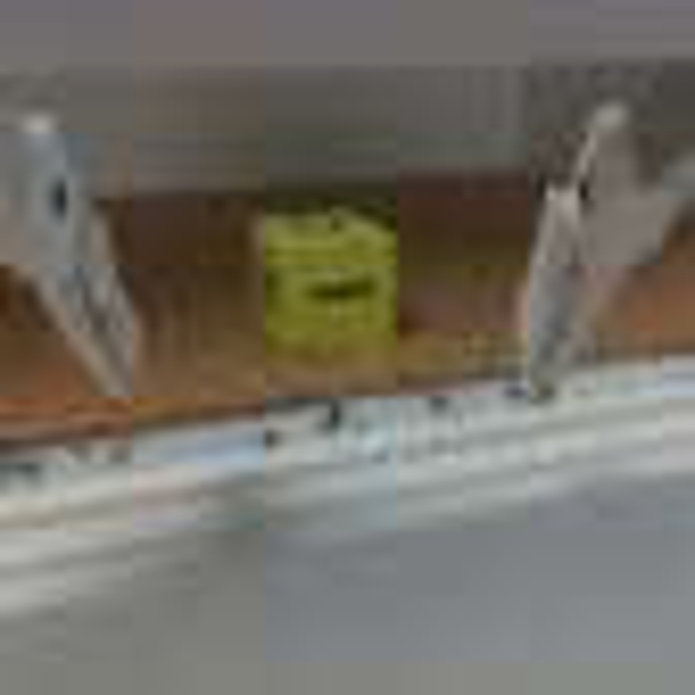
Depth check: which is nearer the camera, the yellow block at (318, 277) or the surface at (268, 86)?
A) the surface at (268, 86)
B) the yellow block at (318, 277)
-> B) the yellow block at (318, 277)
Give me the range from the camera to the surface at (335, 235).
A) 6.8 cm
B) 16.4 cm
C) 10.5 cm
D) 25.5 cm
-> D) 25.5 cm
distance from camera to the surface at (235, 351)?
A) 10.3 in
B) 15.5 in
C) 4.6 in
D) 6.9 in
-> A) 10.3 in
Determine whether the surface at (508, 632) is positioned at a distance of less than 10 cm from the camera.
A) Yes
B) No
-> B) No
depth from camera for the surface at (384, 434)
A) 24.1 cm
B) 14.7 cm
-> A) 24.1 cm
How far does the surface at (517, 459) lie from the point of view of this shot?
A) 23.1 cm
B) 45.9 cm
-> A) 23.1 cm
